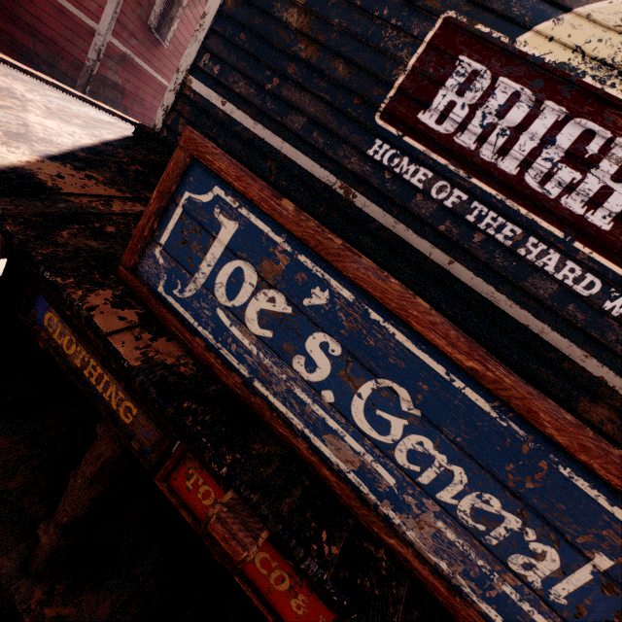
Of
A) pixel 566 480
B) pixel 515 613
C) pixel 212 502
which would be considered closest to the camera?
pixel 566 480

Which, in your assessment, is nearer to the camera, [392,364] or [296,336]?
[392,364]

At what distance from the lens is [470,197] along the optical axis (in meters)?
2.88

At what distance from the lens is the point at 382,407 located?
1288 millimetres

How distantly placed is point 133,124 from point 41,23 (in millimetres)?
6252

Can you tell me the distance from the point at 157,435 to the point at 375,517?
1.25 metres

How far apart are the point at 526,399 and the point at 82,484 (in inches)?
111

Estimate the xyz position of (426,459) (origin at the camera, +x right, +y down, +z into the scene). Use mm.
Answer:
(460, 592, 1242)

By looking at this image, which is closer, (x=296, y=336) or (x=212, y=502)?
(x=296, y=336)

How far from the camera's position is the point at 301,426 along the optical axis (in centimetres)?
143

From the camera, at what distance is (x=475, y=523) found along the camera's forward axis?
1194 mm

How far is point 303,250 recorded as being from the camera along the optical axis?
1360 millimetres

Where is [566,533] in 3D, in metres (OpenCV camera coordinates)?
(0.90, 0.78, 1.09)

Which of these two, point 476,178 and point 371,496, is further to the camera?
point 476,178

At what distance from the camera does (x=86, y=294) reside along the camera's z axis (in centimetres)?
154

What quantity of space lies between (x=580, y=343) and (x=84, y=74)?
10.6 m

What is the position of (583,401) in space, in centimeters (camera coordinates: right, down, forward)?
(235, 78, 268)

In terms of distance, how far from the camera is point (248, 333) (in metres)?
1.49

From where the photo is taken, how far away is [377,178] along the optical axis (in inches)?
124

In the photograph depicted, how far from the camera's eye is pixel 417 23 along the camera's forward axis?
9.57 feet

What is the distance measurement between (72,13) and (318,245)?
993cm

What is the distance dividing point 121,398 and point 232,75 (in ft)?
12.3

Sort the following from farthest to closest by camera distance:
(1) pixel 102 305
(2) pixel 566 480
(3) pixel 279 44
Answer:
(3) pixel 279 44 → (1) pixel 102 305 → (2) pixel 566 480
